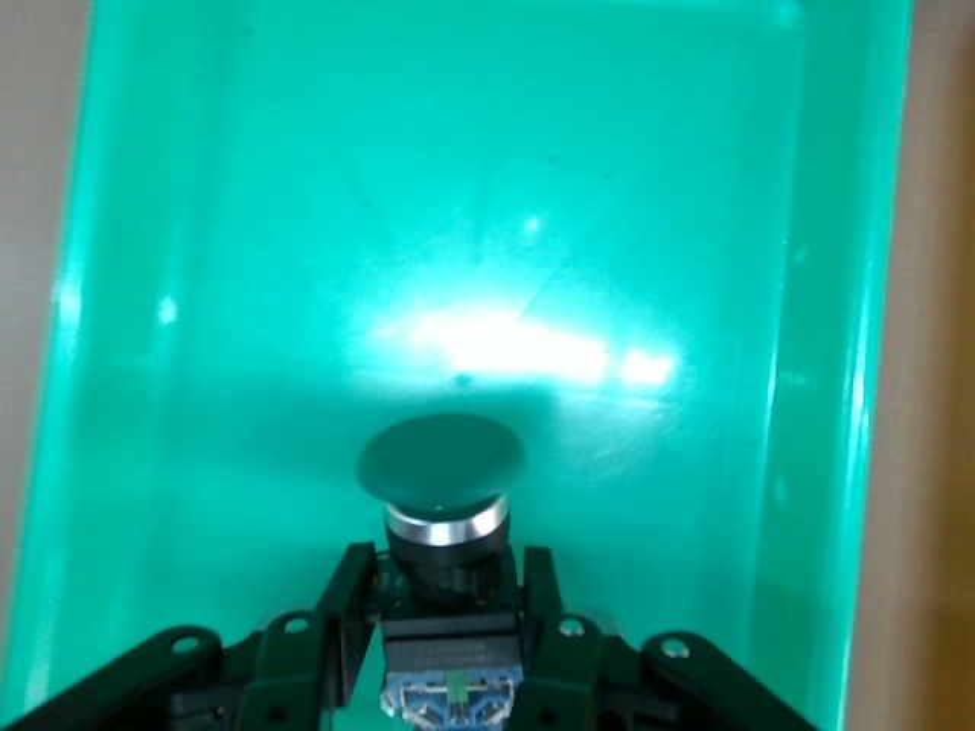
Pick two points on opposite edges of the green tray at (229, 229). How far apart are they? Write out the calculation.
Actual span ≈ 24.9 cm
Opposite edges: (50, 354), (870, 365)
Apparent span = √((870 − 50)² + (365 − 354)²) = 820 px
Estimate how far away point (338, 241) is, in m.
0.203
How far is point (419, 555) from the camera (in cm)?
13.2
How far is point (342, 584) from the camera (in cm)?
13.6
